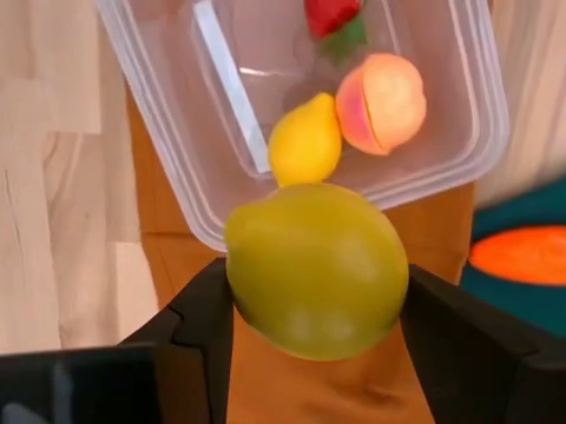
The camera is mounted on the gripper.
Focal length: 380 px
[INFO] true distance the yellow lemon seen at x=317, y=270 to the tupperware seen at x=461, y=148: 15.8 cm.
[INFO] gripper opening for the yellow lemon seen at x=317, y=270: 4.3 cm.
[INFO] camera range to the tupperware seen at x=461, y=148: 20.3 cm.
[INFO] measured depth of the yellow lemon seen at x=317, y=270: 8.1 cm.
